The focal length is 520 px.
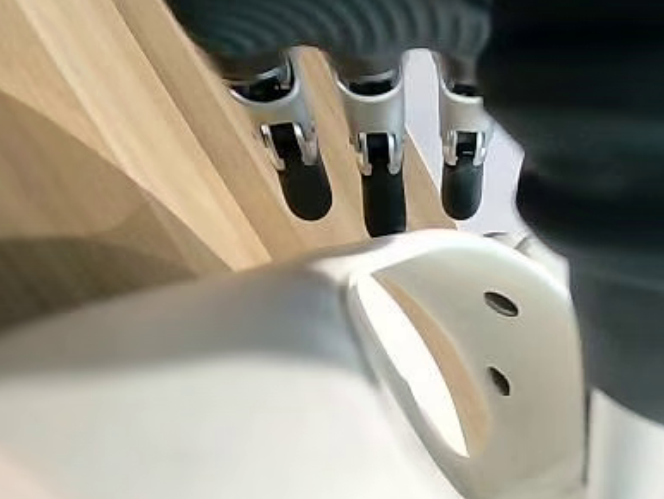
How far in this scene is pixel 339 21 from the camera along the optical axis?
68 mm

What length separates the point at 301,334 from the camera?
11.8cm

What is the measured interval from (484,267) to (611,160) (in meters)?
0.076

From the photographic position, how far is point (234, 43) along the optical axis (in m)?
0.077

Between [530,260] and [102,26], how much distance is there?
149mm

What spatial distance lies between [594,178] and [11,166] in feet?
0.564

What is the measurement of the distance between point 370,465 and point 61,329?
61 mm

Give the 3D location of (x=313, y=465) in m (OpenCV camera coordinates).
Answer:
(-0.003, 0.036, 0.083)

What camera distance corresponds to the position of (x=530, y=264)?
0.113m

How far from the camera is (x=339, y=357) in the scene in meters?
0.117

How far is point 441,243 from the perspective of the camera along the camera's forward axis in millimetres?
116

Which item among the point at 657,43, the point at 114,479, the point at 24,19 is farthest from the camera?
the point at 24,19

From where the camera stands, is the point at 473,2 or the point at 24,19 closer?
the point at 473,2

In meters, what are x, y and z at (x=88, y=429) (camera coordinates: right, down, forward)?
(-0.036, 0.028, 0.083)

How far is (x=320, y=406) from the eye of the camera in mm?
100

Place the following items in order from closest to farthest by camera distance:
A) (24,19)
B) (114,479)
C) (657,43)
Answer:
(657,43) < (114,479) < (24,19)

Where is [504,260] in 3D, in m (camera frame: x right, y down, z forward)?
(0.040, 0.002, 0.114)

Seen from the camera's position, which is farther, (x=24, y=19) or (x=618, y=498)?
(x=24, y=19)

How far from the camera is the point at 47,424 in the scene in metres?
0.083

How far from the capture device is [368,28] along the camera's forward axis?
2.65 inches

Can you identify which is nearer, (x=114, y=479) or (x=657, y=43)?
(x=657, y=43)
